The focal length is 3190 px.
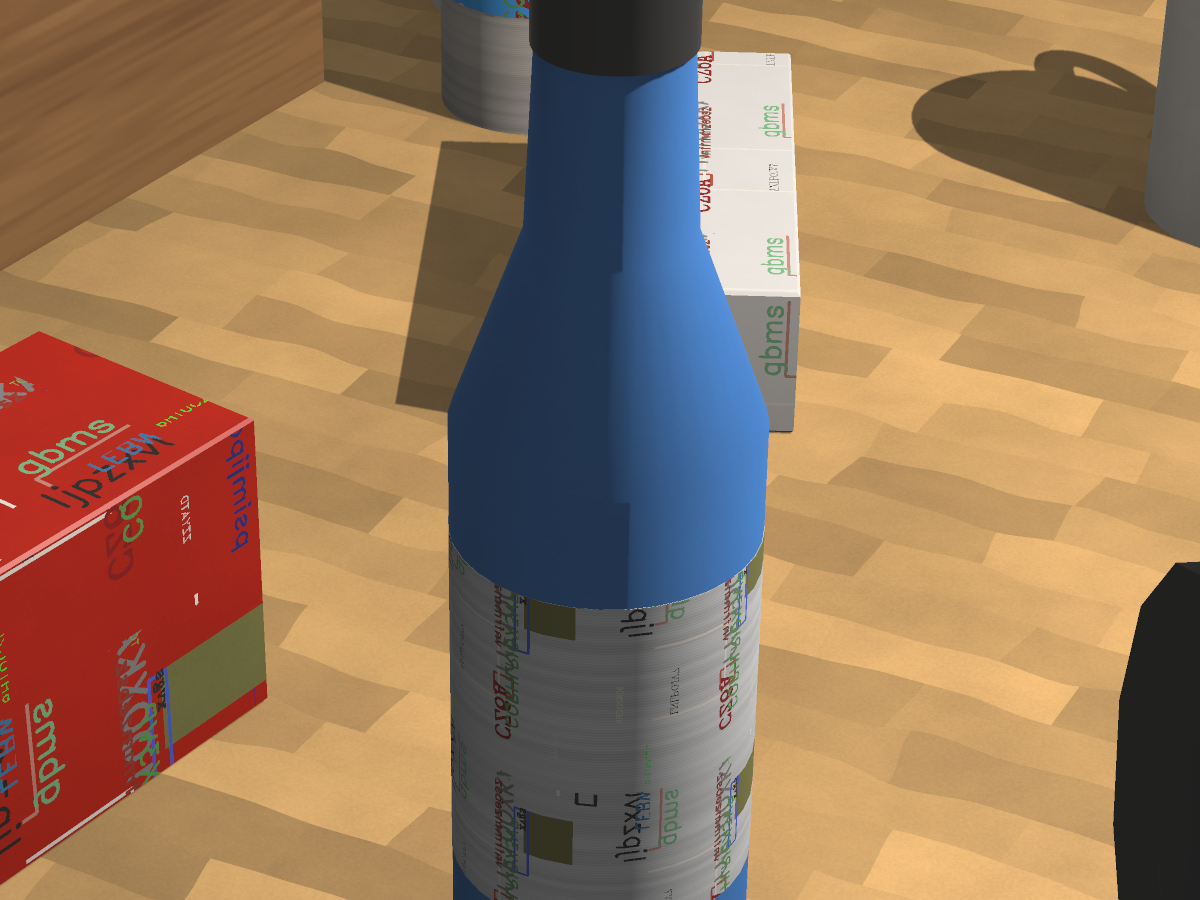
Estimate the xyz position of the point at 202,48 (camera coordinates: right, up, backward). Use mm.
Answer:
(-123, 124, -985)

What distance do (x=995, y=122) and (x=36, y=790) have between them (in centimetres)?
45.7

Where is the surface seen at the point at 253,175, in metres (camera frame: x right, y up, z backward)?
(-0.107, 0.085, -0.988)

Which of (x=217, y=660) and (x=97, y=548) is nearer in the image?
(x=97, y=548)

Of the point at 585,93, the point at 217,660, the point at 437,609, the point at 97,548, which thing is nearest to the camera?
the point at 585,93

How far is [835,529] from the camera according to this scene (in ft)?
2.685

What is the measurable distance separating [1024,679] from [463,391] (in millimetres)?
227

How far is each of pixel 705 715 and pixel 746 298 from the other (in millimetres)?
255

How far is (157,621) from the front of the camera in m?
0.706

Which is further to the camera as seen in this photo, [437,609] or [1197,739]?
[437,609]

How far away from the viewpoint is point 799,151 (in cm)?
100.8

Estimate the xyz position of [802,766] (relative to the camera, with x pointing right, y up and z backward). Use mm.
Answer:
(46, -73, -732)

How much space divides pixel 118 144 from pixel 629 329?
434mm

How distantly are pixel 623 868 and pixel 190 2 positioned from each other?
1.448ft

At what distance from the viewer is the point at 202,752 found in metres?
0.733

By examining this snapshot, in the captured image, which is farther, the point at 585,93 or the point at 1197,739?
the point at 585,93

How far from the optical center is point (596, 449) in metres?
0.566

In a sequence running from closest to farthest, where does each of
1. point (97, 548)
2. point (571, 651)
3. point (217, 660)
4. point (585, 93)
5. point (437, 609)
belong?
point (585, 93)
point (571, 651)
point (97, 548)
point (217, 660)
point (437, 609)

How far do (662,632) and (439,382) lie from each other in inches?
12.00

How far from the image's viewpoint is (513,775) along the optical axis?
606 millimetres

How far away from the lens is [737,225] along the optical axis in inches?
34.27

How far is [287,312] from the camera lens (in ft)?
2.996

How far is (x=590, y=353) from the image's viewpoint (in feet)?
1.848
